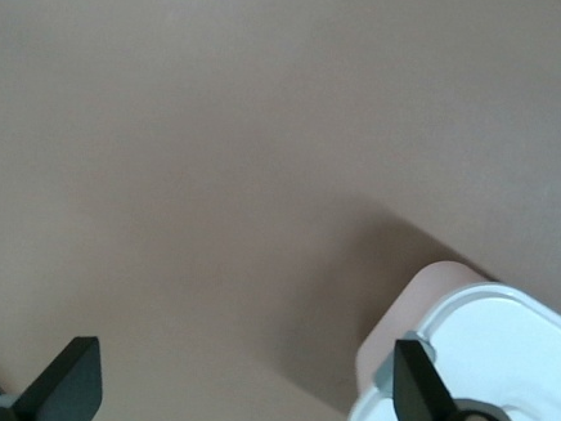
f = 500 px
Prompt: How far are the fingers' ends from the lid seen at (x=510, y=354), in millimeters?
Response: 391 millimeters

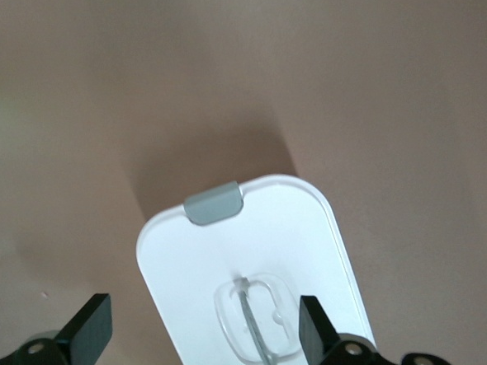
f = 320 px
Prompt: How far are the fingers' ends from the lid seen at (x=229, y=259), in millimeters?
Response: 205 millimeters

